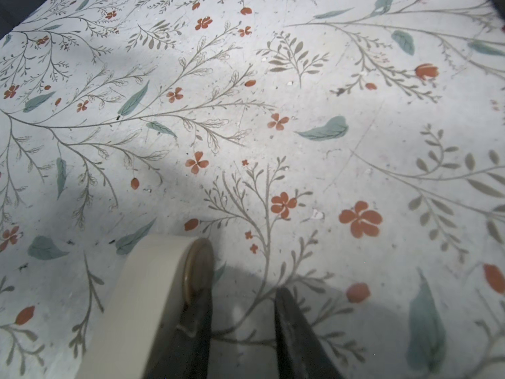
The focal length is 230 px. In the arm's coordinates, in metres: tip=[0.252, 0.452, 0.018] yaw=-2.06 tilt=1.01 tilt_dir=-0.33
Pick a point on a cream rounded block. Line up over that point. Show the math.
Cream rounded block: pixel (166, 271)
Spot straight below the gripper: (245, 301)
Error right in the image: about -0.022 m
Error up in the image: about 0.007 m
Image right, in the arm's axes = (cos(yaw), sin(yaw)) = (cos(-2.06), sin(-2.06)) = (-0.470, -0.883)
Image up, in the arm's axes = (-sin(yaw), cos(yaw)) = (0.883, -0.470)
Move = error right * image right + error up * image up = -0.022 * (-0.470, -0.883) + 0.007 * (0.883, -0.470) = (0.017, 0.016) m
Target = tip + move = (0.252, 0.452) + (0.017, 0.016) = (0.269, 0.468) m
Distance to move = sqrt(0.017^2 + 0.016^2) = 0.023 m
Already lined up (within 0.02 m)? 0.023 >= 0.02, so no
